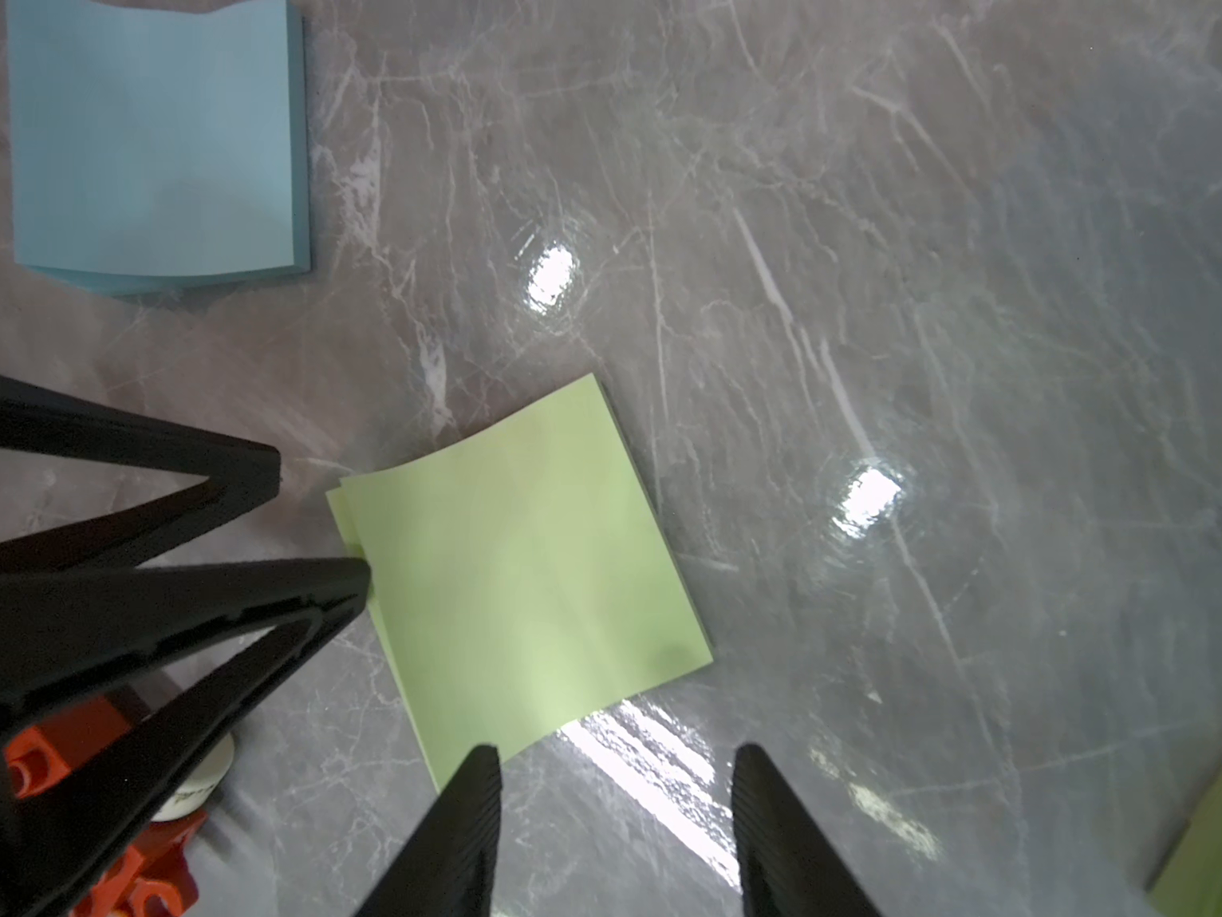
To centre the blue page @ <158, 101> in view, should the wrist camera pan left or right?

Left

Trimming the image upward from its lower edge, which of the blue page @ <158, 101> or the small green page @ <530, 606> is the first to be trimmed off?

The small green page

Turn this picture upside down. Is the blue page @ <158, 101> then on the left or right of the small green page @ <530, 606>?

Right

